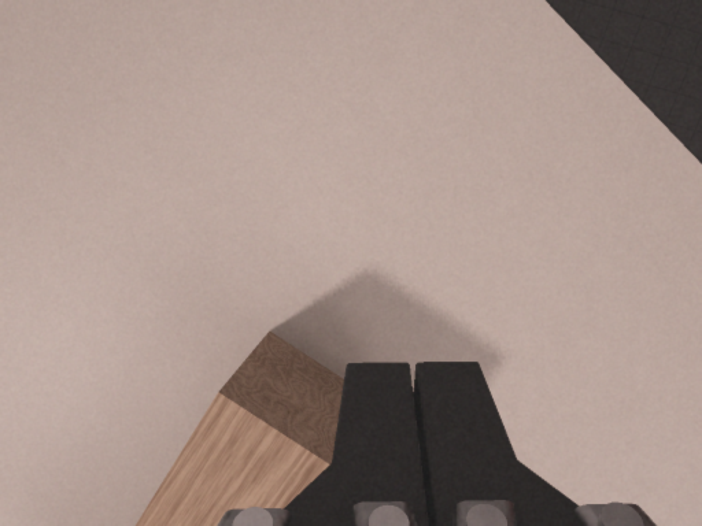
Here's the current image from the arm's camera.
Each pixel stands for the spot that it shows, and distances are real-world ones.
Report the point-to-point distance between the spot at (218, 245) and the spot at (29, 45). Roughly is fine. Write numbers in words.
Nine centimetres
Can you see whether the spot at (486, 169) or the spot at (85, 323) is farther from the camera?
The spot at (85, 323)
Can you estimate how far the spot at (221, 214) is from the spot at (486, 169)? Roughly is fine. Write numbers in words.
Nine centimetres
Estimate how far from the lens the spot at (221, 214) is. Roughly is fine. Write numbers in words.
Twenty-two centimetres
How far does the camera sit from the spot at (155, 136)? Roughly is fine. Write numbers in words.
Twenty-two centimetres
Give me the range from the camera to the spot at (29, 45). Roughly is fine. Write numbers in words.
Twenty-two centimetres
Depth of the spot at (218, 245) from the viewer? Roughly is fine. Write numbers in words.
Twenty-two centimetres
Need depth of the spot at (284, 91) from the camera. Roughly is fine. Write numbers in words.
Twenty-one centimetres
